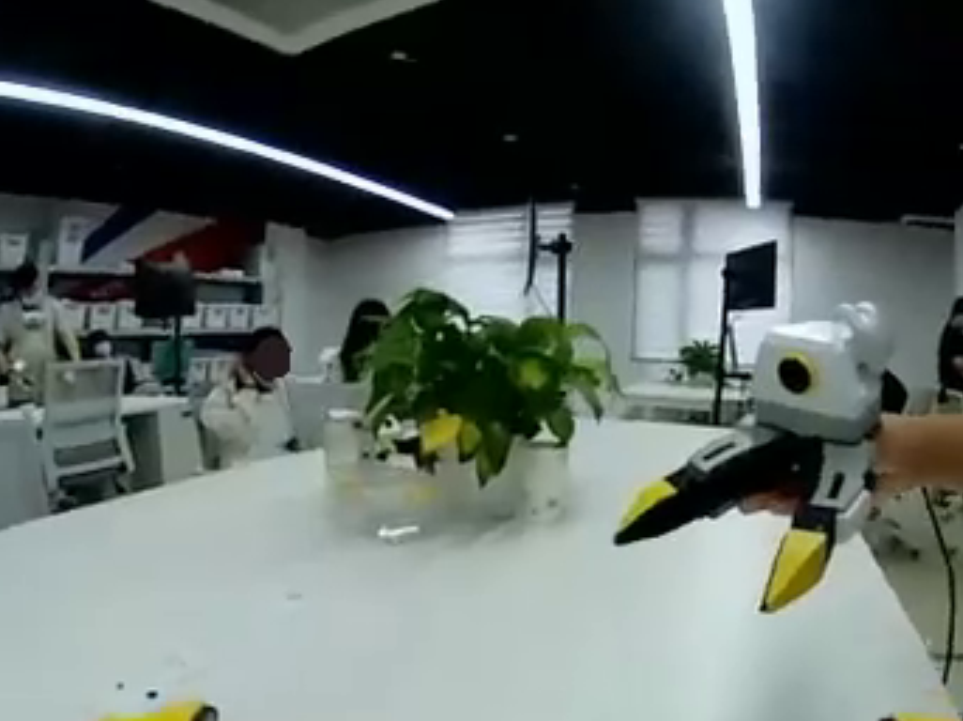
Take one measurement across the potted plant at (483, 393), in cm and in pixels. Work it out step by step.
Real span ≈ 29.7 cm
Opposite edges: (369, 368), (573, 414)
Apparent span = sqrt((573 - 369)^2 + (414 - 368)^2) = 209 px
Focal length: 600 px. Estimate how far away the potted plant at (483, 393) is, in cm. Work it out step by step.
Depth = focal length * real span / apparent span = 600 * 29.7 / 209 = 85.3 cm
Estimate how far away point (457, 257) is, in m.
6.010
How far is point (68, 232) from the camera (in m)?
3.785
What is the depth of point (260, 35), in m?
2.137
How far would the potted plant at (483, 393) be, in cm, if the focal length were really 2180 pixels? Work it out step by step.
Depth = focal length * real span / apparent span = 2180 * 29.7 / 209 = 309.8 cm
